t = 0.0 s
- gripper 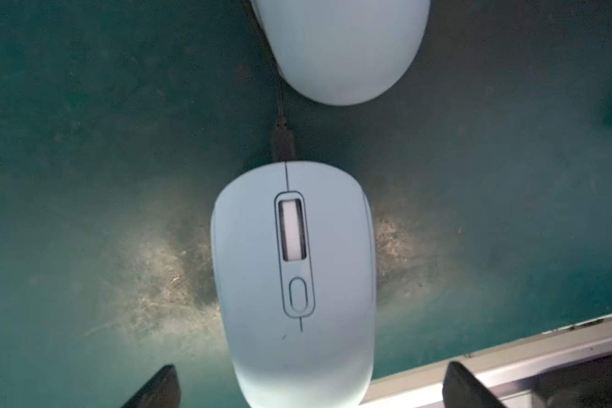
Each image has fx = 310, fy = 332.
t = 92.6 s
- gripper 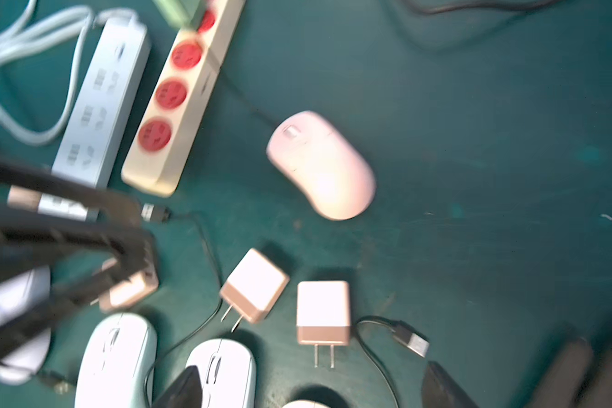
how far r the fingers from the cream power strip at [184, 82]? 320 mm
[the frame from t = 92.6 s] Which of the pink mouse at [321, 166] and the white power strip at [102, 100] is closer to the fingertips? the pink mouse
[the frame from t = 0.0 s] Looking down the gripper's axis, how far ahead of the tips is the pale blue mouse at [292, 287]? 18 mm
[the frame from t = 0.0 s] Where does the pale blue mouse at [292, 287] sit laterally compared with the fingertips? left by 9 mm
